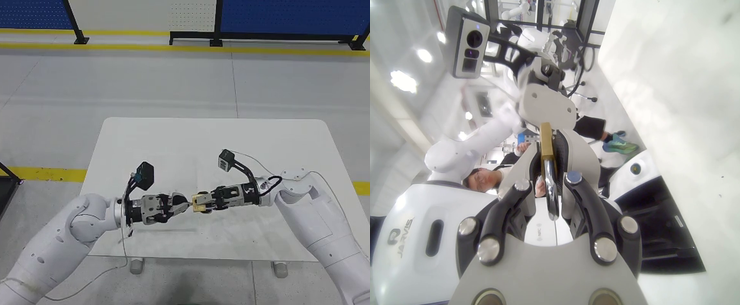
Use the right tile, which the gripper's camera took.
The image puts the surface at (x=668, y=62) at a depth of 22.7 cm.
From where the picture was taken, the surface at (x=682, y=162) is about 21.6 cm away.
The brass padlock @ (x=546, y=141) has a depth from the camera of 11.4 cm.
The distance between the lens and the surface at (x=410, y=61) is 275.1 cm.
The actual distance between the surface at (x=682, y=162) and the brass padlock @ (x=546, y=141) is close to 21.4 cm.
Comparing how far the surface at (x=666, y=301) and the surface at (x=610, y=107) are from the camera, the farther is the surface at (x=610, y=107).
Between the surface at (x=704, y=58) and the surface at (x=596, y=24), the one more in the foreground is the surface at (x=704, y=58).
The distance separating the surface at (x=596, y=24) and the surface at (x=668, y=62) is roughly 157.3 cm.
